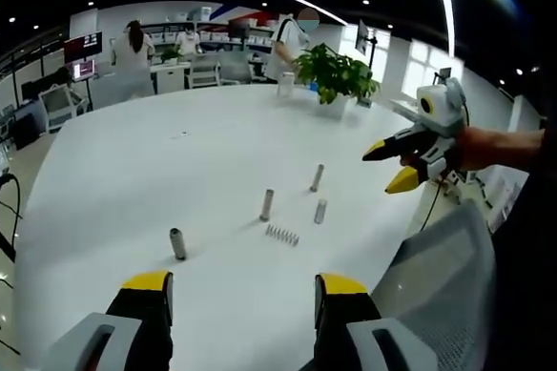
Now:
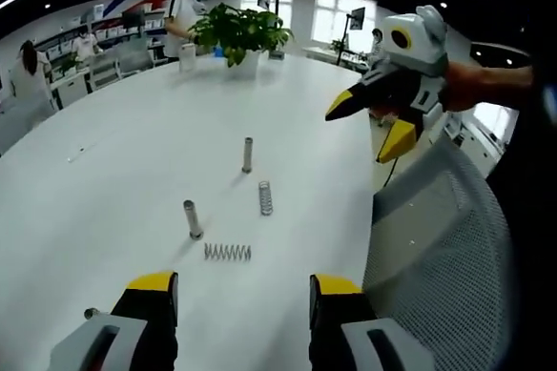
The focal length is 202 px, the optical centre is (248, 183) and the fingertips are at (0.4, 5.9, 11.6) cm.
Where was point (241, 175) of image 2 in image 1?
[308, 191]
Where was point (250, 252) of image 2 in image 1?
[298, 240]
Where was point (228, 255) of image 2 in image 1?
[282, 237]
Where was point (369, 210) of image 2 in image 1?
[394, 246]
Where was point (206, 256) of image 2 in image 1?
[267, 233]
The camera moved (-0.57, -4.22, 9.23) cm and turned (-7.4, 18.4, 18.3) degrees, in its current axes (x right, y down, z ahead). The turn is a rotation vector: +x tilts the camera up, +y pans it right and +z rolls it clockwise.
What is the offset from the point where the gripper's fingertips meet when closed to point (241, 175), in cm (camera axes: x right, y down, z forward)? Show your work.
Match in image 1: (308, 191)
Lens distortion: too large to triangulate
Depth by eye ~ 31.4 cm
Right of the camera = (x - centre x) * depth / focal length = (241 - 248) * 31.4 / 202 = -1.1 cm
Down from the camera = (y - centre y) * depth / focal length = (175 - 183) * 31.4 / 202 = -1.2 cm
Offset = (right, down, depth) - fingertips = (-1.1, -1.2, 31.4) - (0.4, 5.9, 11.6) = (-1.5, -7.1, 19.8) cm
Would the fingertips close on that exact spot? no
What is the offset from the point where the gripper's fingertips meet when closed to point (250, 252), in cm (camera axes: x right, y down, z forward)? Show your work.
Match in image 1: (298, 240)
Lens distortion: small
With the camera's turn undone = (298, 240) rotated by (7.4, -18.4, -18.3) degrees = (243, 204)
Shift in y = 204 - 252 = -48 px
Pixels from centre = 204 - 183 = 21 px
Depth = (focal length * move down - pixels from centre * move ahead) / shift = (202 * (-4.22) - 21 * 9.23) / (-48) = (-852.44 - 193.83) / (-48) = -1046.27 / (-48) = 21.8 cm
Right of the camera ~ 0.3 cm
Down from the camera ~ 7.7 cm
Offset = (right, down, depth) - fingertips = (0.3, 7.7, 21.8) - (0.4, 5.9, 11.6) = (-0.1, 1.8, 10.2) cm
Would the fingertips close on that exact spot? no
